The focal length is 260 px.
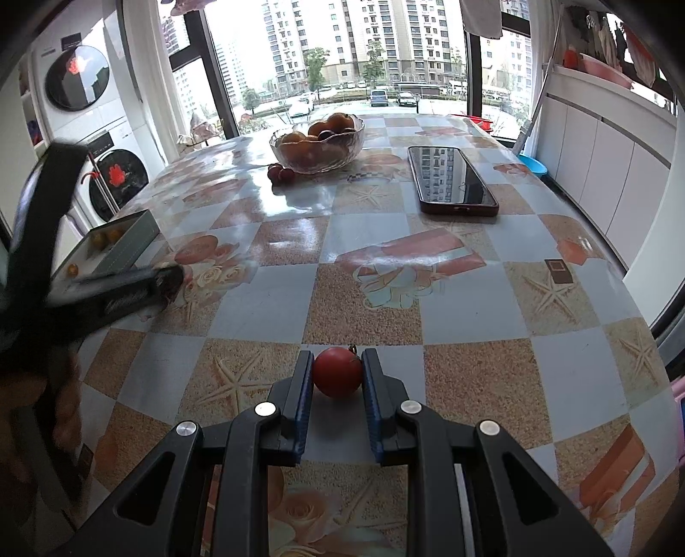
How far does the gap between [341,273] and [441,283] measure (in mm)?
66

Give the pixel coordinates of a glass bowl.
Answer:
[317,148]

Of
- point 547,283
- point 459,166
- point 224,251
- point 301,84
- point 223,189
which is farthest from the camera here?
point 301,84

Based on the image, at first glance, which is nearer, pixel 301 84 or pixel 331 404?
pixel 331 404

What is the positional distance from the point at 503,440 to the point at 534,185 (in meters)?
0.303

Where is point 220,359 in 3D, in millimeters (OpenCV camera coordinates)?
(-69, 40, 144)

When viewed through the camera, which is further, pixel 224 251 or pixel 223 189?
pixel 223 189

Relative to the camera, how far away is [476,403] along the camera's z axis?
0.105m

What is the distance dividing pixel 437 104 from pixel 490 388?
2.666 m

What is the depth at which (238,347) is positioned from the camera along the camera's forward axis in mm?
148

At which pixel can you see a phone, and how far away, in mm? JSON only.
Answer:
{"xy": [451, 180], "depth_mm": 231}

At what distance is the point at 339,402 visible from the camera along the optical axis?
0.390 ft

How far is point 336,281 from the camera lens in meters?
0.173

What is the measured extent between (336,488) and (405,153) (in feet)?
1.210

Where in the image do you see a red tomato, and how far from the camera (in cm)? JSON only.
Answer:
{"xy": [338, 372], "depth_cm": 10.6}

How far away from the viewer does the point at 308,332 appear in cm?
14.9

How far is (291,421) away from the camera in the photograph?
7.0 centimetres

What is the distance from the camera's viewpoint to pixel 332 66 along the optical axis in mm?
1909

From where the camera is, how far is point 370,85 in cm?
203.7

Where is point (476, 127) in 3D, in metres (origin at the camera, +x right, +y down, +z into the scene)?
(0.275, -0.321, 0.385)
